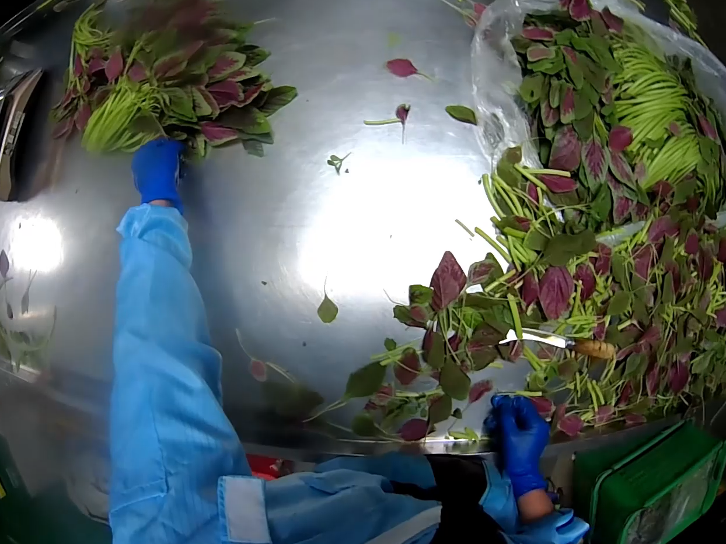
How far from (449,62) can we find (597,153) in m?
0.264

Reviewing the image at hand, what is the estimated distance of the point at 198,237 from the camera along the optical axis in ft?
1.700

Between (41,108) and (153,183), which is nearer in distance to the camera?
(153,183)

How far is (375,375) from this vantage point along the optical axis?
0.503 metres

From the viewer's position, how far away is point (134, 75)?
1.414ft

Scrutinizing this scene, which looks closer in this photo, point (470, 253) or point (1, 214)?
point (470, 253)

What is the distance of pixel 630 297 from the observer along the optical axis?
47.3 cm

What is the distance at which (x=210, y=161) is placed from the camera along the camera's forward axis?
50.8 cm

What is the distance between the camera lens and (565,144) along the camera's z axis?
0.431m

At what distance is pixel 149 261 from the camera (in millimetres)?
341

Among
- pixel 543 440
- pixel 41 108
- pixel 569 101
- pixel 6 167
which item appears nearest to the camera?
pixel 569 101

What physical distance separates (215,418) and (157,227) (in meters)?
0.230

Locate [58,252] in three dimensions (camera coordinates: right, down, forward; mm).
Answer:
(-608, -33, 533)

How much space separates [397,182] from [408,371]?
10.52 inches

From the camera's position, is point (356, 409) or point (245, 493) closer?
point (245, 493)

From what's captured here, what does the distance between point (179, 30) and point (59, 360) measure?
684 mm

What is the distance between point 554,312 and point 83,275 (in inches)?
31.62

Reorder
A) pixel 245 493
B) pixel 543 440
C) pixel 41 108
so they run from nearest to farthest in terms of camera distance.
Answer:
1. pixel 245 493
2. pixel 543 440
3. pixel 41 108

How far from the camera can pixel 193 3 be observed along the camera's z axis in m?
0.389

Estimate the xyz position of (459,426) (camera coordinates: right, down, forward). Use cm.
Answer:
(15.4, 23.9, 50.8)

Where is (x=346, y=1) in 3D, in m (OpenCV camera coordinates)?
(-0.014, -0.463, 0.488)

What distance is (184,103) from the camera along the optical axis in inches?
17.31

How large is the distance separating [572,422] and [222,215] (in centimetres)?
65.5
